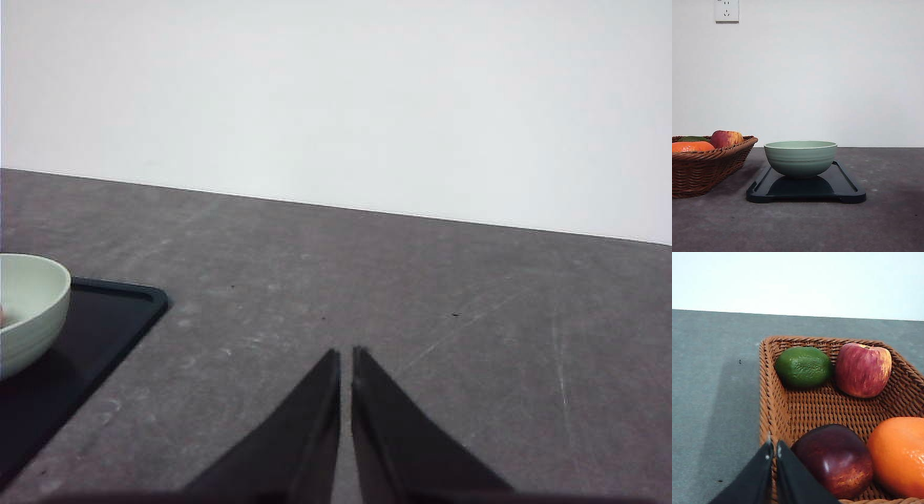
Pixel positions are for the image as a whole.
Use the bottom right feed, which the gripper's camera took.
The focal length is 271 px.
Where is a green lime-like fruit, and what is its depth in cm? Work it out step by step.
Position in the image: (804, 367)
Edges: (803, 346), (803, 389)
Apparent size = 389 - 346 = 43 px
True size ≈ 5.8 cm
Depth = focal length * true size / apparent size = 271 * 5.8 / 43 = 36.6 cm
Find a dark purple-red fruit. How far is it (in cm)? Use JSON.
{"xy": [834, 460], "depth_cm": 20.2}
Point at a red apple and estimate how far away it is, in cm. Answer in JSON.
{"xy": [863, 369], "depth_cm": 33.9}
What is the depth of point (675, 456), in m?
0.282
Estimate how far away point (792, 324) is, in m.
0.674
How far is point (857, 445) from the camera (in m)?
0.214
